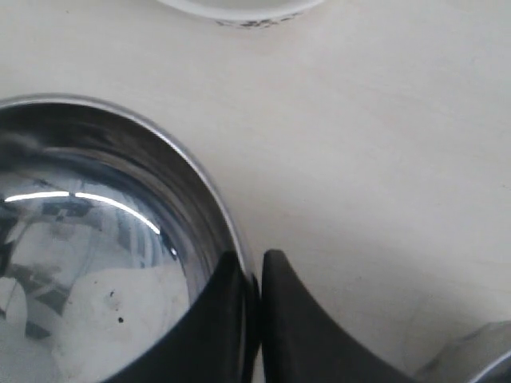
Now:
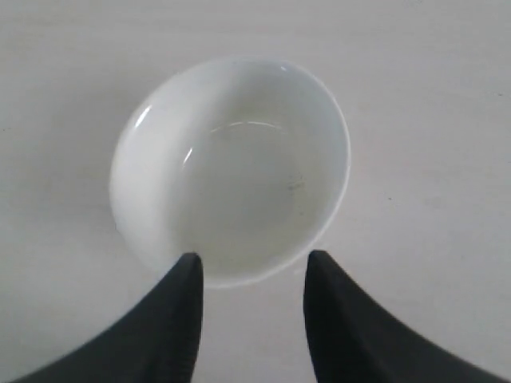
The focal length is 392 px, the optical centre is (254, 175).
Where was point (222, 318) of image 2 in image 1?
[201, 100]
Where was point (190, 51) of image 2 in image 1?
out of view
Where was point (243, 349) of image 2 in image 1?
[224, 132]
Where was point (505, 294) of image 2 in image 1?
[506, 104]
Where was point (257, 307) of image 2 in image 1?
[244, 92]
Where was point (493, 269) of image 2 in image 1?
[500, 80]
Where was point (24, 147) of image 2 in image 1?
out of view
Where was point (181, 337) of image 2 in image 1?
on the gripper
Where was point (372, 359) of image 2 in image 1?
on the gripper
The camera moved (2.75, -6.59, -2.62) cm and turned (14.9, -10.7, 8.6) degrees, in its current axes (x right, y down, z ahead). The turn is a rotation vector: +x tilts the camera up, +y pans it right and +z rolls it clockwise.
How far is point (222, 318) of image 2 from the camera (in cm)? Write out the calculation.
In image 1: (201, 100)
Lens distortion: small
With the camera's turn undone = (201, 100) rotated by (-14.9, 10.7, -8.6) degrees = (272, 206)
Parallax in y = 206 - 318 = -112 px
Pixels from centre = 206 - 175 = 31 px
Depth = (focal length · move down - pixels from centre · move ahead) / parallax = (392 · (-6.59) - 31 · (-2.62)) / (-112) = (-2583.28 - (-81.22)) / (-112) = -2502.06 / (-112) = 22.3 cm
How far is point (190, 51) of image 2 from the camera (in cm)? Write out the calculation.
In image 1: out of view, so can't triangulate
Depth ≈ 30.9 cm
